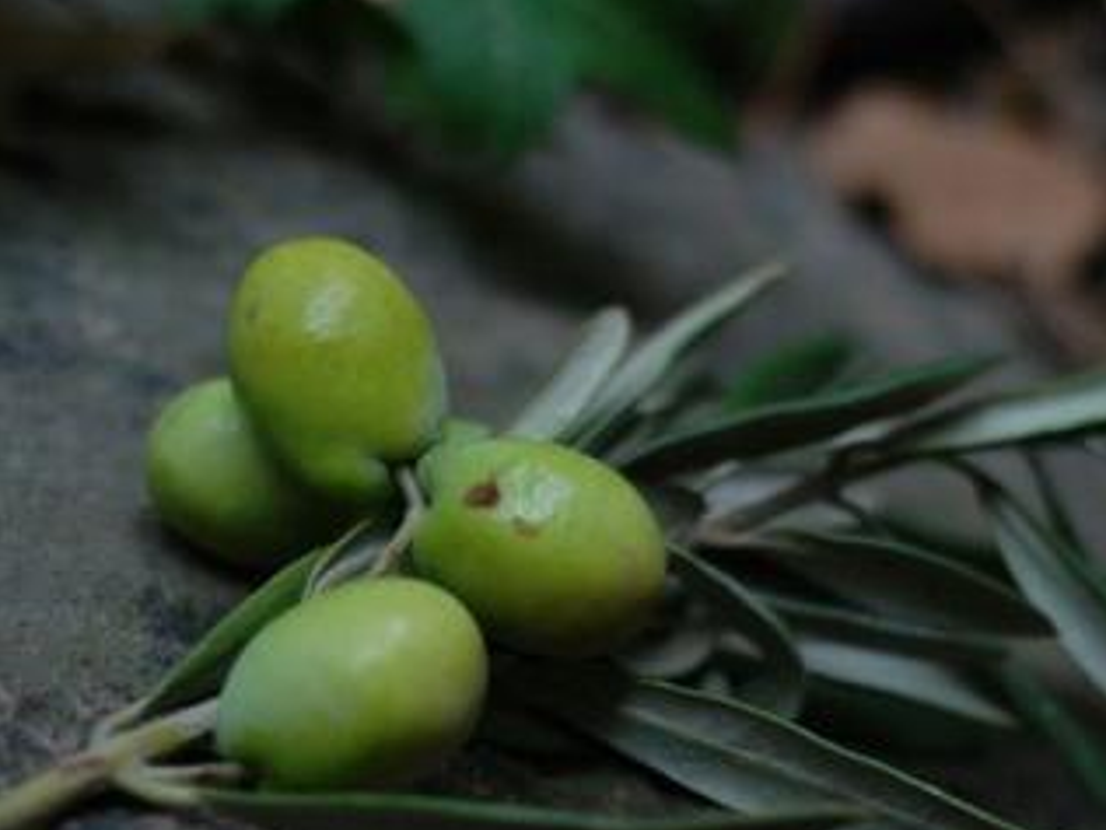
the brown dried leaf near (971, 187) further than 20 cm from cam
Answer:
Yes
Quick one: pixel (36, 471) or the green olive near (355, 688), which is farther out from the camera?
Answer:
Pixel (36, 471)
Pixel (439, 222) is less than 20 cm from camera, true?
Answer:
No
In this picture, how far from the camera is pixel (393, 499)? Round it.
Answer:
26 cm
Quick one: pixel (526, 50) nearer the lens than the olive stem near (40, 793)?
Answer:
No
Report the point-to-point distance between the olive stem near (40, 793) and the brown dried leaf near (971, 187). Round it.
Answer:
26 cm
